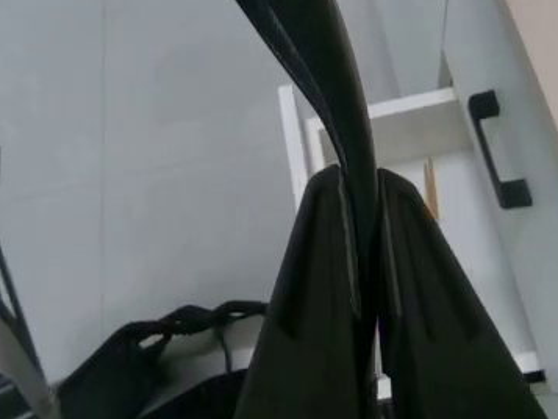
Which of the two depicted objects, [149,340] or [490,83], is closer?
[490,83]

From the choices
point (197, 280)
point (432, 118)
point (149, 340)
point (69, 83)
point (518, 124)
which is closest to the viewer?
point (518, 124)

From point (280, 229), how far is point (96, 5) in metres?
0.89

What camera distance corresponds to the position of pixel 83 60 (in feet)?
4.66

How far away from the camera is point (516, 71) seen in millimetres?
336

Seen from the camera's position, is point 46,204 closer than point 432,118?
No

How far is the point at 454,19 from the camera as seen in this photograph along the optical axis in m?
0.47

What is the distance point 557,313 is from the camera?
37.1 cm

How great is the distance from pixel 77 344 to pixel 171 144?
49.6cm

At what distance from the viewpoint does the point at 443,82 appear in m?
0.61

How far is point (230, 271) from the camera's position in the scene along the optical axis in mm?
1099

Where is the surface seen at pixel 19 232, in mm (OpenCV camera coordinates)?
(-632, 54, 1309)

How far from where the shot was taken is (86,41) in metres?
1.44

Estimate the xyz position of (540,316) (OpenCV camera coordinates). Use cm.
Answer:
(22.0, 9.0, 41.6)

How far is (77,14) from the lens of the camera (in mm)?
1483

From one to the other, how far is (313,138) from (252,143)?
0.60 m

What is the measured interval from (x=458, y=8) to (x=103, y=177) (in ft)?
3.37

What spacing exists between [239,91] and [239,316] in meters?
0.59

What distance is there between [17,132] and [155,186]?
46.4 cm

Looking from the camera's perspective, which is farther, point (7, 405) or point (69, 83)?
point (69, 83)

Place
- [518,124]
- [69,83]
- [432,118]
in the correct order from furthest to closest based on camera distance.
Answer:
1. [69,83]
2. [432,118]
3. [518,124]

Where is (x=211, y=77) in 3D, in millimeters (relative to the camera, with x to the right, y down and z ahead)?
(-164, -329, 1278)

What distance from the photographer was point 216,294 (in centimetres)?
109.2
